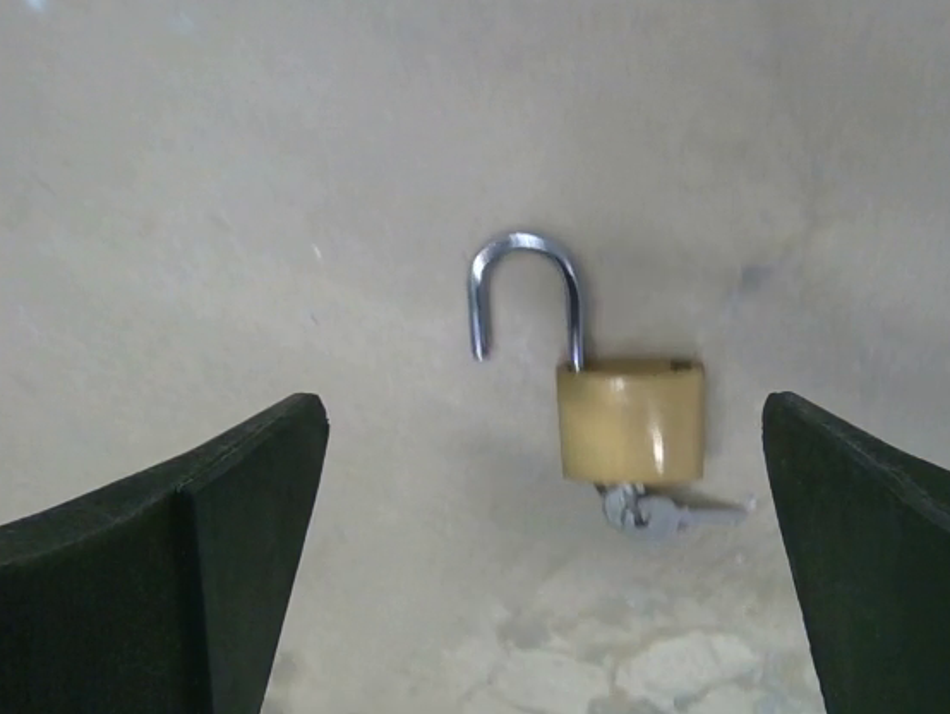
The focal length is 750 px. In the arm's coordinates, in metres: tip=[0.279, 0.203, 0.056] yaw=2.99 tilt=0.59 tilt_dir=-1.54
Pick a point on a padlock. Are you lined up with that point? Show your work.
Padlock: pixel (630, 400)
Where the gripper would land: (565, 336)
Offset right in the image ≈ 0.017 m
Offset up in the image ≈ -0.013 m
Image right, in the arm's axes = (cos(yaw), sin(yaw)) = (cos(2.99), sin(2.99)) = (-0.989, 0.151)
Image up, in the arm's axes = (-sin(yaw), cos(yaw)) = (-0.151, -0.989)
Move = offset right × image right + offset up × image up = 0.017 × (-0.989, 0.151) + (-0.013) × (-0.151, -0.989) = (-0.015, 0.015) m
New position = tip + move = (0.279, 0.203) + (-0.015, 0.015) = (0.264, 0.218) m
Distance to move = √((-0.015)² + 0.015²) = 0.021 m
Lined up (within 0.02 m)? 0.021 ≥ 0.02, so no
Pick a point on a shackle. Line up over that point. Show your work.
Shackle: pixel (518, 241)
Where the gripper would land: (565, 336)
Offset right in the image ≈ -0.012 m
Offset up in the image ≈ 0.024 m
Image right, in the arm's axes = (cos(yaw), sin(yaw)) = (cos(2.99), sin(2.99)) = (-0.989, 0.151)
Image up, in the arm's axes = (-sin(yaw), cos(yaw)) = (-0.151, -0.989)
Move = offset right × image right + offset up × image up = -0.012 × (-0.989, 0.151) + 0.024 × (-0.151, -0.989) = (0.008, -0.026) m
New position = tip + move = (0.279, 0.203) + (0.008, -0.026) = (0.287, 0.177) m
Distance to move = √(0.008² + (-0.026)²) = 0.027 m
Already lined up (within 0.02 m)? 0.027 ≥ 0.02, so no
